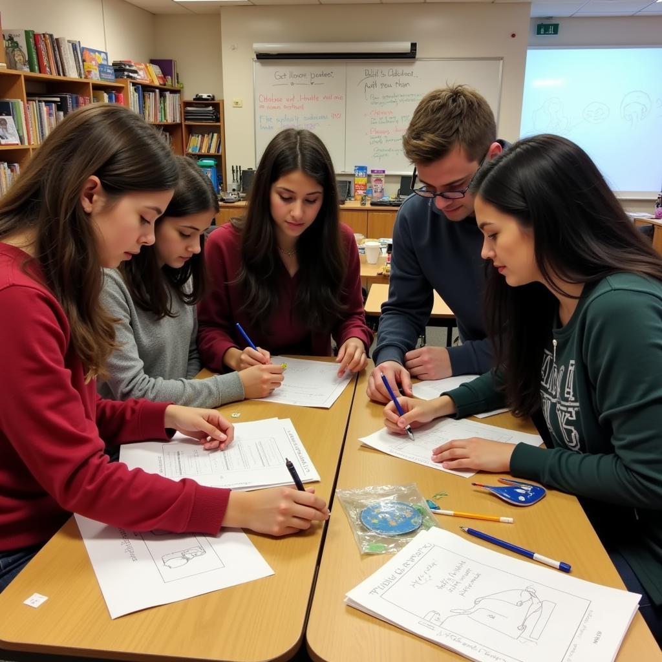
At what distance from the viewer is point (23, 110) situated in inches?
146

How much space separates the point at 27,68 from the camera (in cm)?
388

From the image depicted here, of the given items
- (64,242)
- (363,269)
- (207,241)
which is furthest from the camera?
(363,269)

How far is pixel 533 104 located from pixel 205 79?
140 inches

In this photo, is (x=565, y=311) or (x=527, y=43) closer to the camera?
(x=565, y=311)

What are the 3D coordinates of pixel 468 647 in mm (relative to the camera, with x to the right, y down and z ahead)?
(169, 390, 698)

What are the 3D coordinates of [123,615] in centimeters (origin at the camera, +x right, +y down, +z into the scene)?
(-27, 38, 75)

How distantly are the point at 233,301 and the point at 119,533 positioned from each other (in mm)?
993

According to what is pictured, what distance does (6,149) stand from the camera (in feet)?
12.0

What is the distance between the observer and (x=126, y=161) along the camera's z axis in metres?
0.97

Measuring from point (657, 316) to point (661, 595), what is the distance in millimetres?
452

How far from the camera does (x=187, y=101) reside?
609 centimetres

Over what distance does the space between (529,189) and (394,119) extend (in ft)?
16.5

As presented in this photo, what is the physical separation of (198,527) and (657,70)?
6793 mm

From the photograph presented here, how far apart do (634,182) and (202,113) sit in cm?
472

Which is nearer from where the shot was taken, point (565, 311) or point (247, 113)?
point (565, 311)

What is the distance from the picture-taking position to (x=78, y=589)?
80 cm

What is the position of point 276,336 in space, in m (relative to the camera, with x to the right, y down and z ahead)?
(-0.18, 0.02, 1.86)

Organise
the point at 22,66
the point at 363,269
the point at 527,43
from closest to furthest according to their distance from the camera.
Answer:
the point at 363,269
the point at 22,66
the point at 527,43

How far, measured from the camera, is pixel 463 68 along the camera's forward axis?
18.2 ft

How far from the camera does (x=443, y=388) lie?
4.94ft

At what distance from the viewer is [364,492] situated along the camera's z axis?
1.04m

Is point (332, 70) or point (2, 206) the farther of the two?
point (332, 70)
